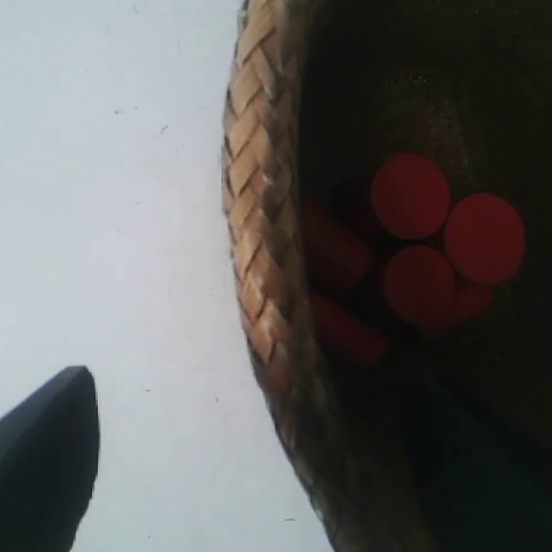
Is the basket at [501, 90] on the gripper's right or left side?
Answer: right
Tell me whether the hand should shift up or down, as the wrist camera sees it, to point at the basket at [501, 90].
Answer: up
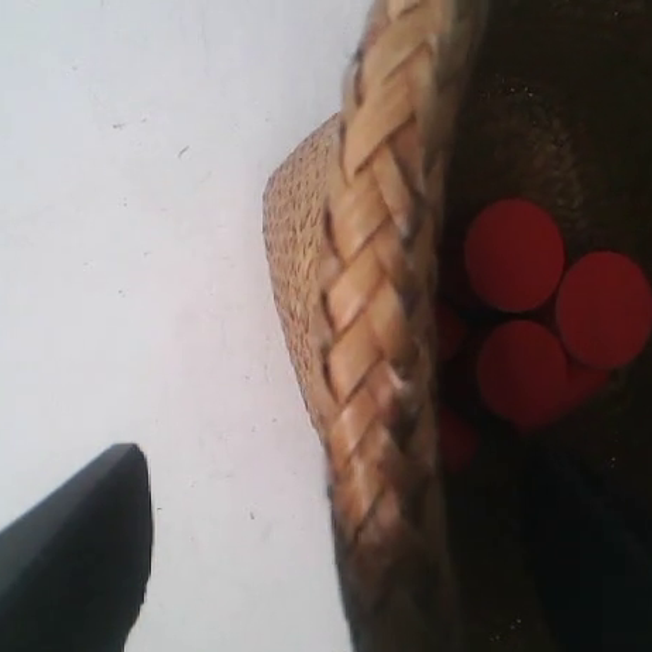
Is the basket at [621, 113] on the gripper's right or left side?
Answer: right
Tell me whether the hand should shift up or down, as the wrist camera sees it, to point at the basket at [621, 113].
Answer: up
